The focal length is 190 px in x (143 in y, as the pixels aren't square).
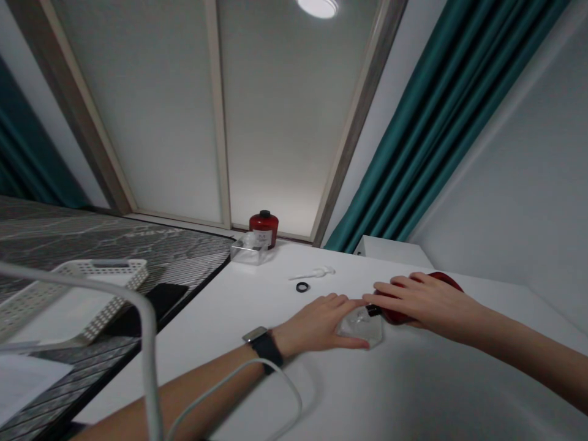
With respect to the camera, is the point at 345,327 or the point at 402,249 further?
the point at 402,249

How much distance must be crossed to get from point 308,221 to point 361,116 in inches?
42.32

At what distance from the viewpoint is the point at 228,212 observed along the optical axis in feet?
6.12

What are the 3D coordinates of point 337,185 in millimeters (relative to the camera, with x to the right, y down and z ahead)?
(288, -303, 1239)

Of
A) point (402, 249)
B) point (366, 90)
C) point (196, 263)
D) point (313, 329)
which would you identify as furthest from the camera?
point (402, 249)

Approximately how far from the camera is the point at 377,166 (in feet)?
3.29

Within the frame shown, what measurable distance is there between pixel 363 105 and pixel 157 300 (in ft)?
4.37

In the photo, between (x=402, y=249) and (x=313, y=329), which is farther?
(x=402, y=249)

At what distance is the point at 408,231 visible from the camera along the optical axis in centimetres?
121.4

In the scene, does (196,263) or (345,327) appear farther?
(196,263)

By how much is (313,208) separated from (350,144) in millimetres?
785

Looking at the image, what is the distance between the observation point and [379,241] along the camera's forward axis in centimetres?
117.4

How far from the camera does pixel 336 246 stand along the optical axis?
1437 millimetres

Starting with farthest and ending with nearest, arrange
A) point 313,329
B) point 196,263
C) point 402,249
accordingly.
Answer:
point 402,249 > point 196,263 > point 313,329

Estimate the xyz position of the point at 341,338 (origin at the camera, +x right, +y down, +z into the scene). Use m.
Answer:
(0.074, 0.246, 0.287)

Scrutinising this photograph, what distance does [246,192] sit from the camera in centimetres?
164.9

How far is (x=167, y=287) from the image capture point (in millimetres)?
659

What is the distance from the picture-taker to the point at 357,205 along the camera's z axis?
1.18 metres

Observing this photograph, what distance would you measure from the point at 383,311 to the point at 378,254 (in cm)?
89.8

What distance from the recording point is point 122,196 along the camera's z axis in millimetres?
2025

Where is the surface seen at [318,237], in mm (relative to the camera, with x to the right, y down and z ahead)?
(210, 189, 1585)

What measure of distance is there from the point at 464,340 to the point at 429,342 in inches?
8.24

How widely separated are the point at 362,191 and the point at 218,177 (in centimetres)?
110.8
